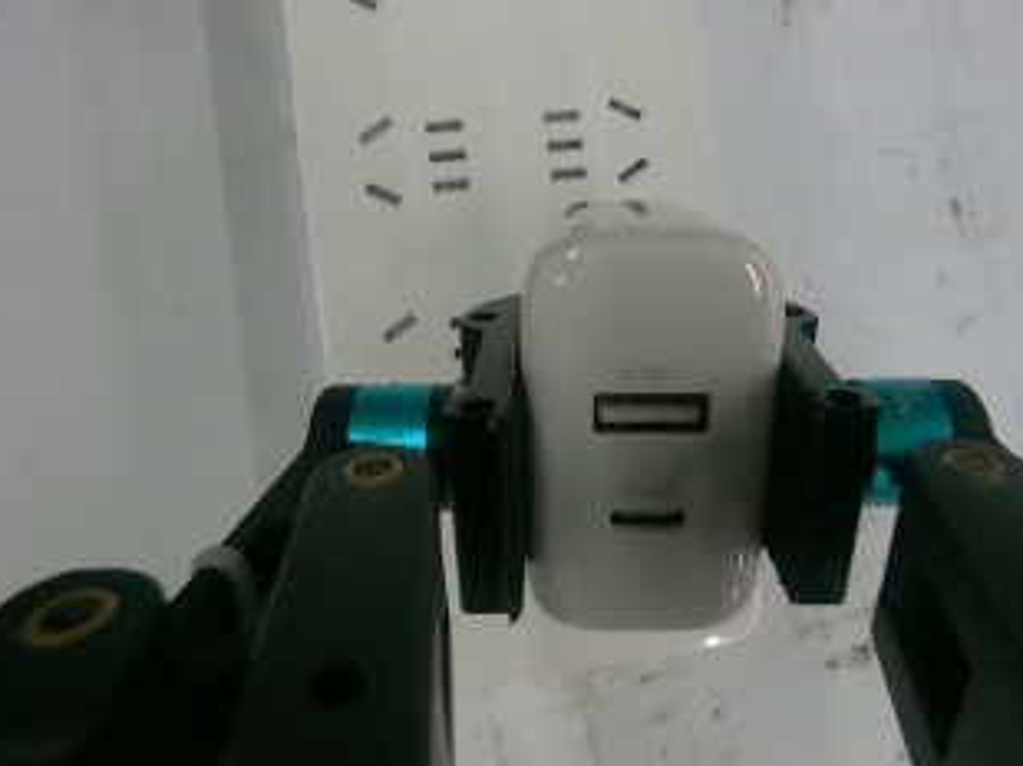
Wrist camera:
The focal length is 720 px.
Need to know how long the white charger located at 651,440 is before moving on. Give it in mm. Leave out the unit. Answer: 55
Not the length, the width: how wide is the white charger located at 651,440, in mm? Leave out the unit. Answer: 31
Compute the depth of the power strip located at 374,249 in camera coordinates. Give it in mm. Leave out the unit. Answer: 151
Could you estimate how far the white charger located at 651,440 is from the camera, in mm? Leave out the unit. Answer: 94
